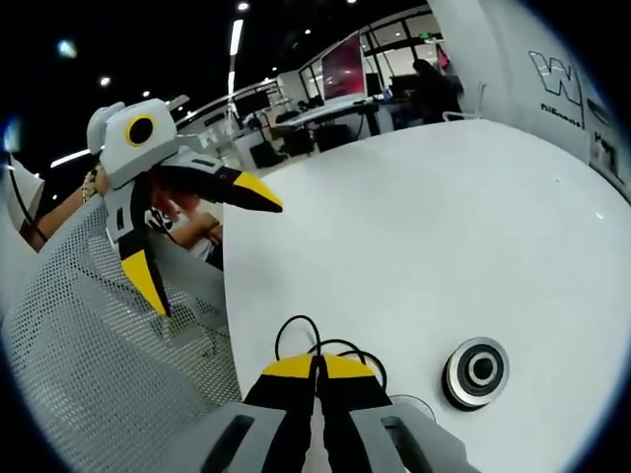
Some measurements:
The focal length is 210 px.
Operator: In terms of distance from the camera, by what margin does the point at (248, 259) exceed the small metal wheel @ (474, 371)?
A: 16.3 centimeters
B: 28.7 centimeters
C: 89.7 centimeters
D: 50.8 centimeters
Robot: A
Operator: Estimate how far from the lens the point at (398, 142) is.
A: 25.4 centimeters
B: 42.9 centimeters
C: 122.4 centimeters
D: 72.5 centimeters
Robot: B
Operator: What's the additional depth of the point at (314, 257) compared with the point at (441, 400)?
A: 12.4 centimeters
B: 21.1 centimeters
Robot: A
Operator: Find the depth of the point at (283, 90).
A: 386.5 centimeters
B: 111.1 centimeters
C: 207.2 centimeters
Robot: A
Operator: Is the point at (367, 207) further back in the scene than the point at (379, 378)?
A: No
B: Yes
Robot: B
